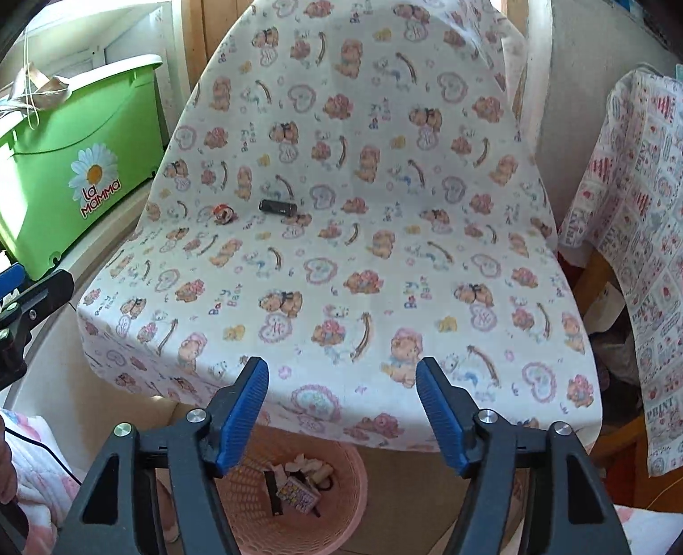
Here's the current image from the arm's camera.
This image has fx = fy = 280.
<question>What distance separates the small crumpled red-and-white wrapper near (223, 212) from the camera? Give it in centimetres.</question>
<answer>I'd say 32.1 centimetres.</answer>
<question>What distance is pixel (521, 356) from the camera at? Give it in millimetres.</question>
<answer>Roughly 172 millimetres.</answer>
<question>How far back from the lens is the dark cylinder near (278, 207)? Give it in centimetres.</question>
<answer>That's 32.6 centimetres.</answer>
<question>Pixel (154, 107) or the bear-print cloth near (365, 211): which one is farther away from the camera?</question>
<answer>I'd go with pixel (154, 107).</answer>
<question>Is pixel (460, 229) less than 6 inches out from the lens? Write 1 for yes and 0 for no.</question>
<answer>0</answer>
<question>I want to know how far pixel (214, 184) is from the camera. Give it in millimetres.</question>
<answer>345 millimetres or so.</answer>
